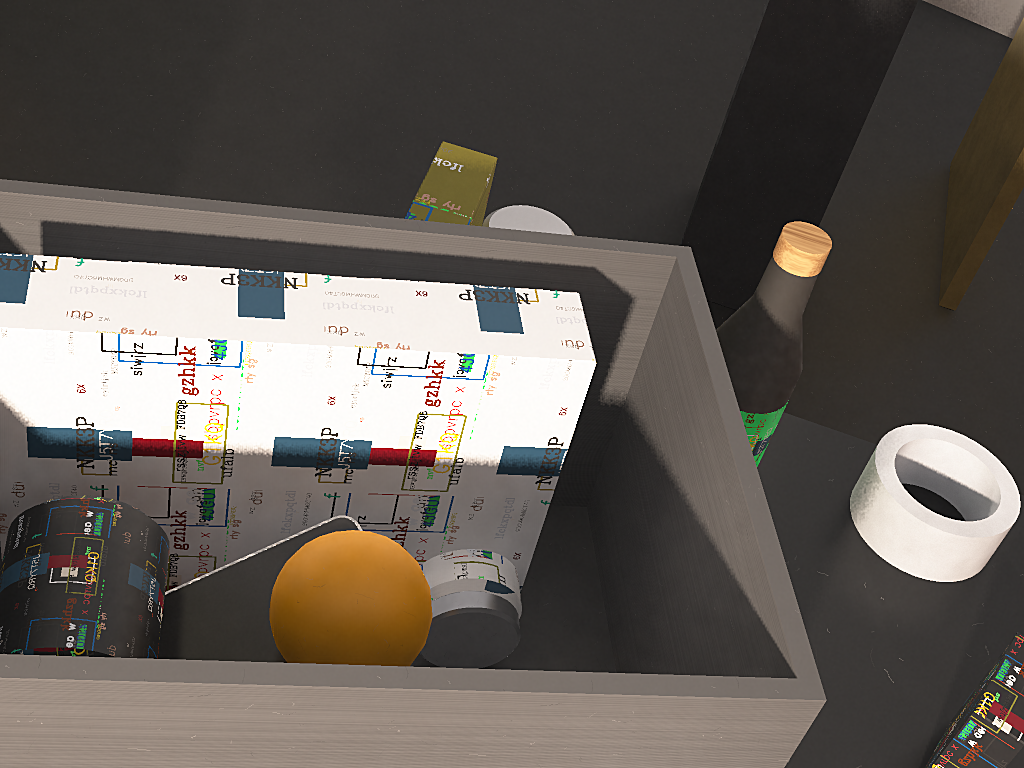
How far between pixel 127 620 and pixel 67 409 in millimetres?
116

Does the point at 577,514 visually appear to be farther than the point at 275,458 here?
Yes

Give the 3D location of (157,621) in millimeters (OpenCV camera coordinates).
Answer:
(-166, 111, 652)

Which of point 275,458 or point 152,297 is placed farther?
point 275,458

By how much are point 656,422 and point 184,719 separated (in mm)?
347

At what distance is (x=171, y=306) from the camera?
2.201ft

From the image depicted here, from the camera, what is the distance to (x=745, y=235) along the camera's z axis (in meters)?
2.352

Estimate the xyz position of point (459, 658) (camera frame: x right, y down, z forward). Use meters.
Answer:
(-0.030, 0.158, 0.802)

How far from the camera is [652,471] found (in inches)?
31.39

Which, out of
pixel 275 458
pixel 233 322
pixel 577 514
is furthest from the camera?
pixel 577 514

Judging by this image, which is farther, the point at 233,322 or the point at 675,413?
the point at 675,413

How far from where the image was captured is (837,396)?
2.346 meters

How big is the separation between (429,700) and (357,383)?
195mm

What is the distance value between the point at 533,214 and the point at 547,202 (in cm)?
164.2

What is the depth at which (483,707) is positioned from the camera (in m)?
0.558

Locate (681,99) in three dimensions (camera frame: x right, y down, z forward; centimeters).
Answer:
(35.9, -60.3, 294.5)

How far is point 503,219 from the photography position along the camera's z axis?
94.4cm

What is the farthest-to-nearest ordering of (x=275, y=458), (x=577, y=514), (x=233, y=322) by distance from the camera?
1. (x=577, y=514)
2. (x=275, y=458)
3. (x=233, y=322)

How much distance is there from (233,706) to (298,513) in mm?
223

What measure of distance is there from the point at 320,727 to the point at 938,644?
1.652ft

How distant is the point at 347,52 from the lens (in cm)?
281.6

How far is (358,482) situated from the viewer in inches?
29.32

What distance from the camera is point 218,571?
71.6cm
